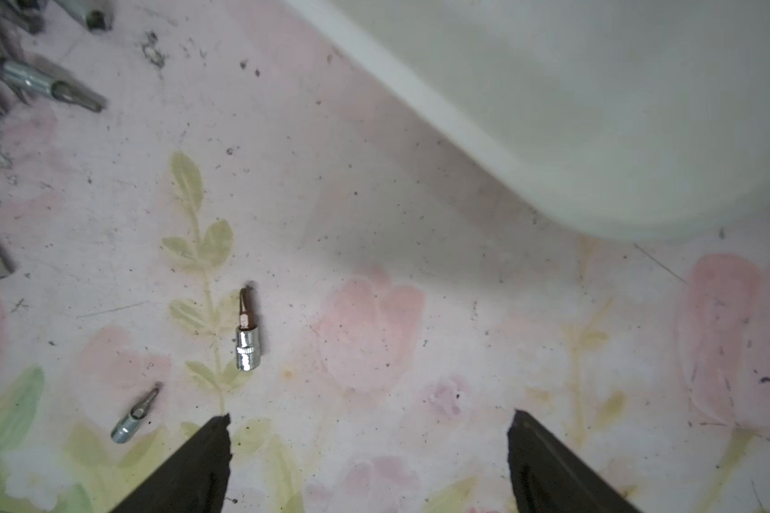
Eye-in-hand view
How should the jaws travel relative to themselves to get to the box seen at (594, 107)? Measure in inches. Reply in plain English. Move the gripper 3.7 in to the right, 3.2 in up and 3.1 in forward.
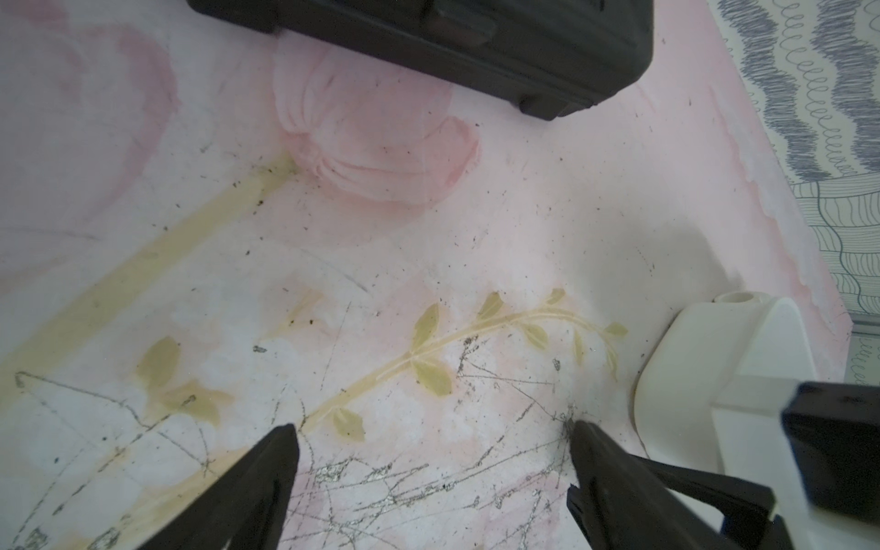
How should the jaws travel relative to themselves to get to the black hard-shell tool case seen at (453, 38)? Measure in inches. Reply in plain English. Move the gripper 0.3 in to the right, 4.3 in up and 3.6 in forward.
